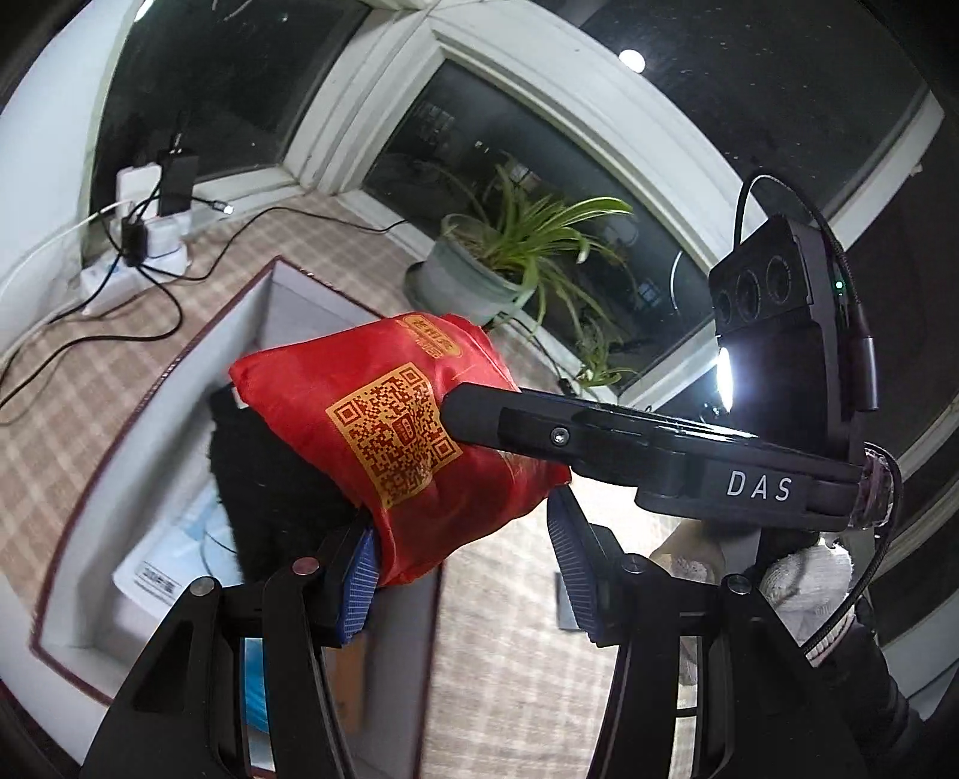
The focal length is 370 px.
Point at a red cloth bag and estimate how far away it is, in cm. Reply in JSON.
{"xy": [354, 398], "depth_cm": 10.3}
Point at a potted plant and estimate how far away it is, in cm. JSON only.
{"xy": [484, 269], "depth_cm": 41.5}
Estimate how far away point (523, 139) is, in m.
0.462
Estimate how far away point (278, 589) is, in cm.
6.4
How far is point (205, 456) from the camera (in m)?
0.220
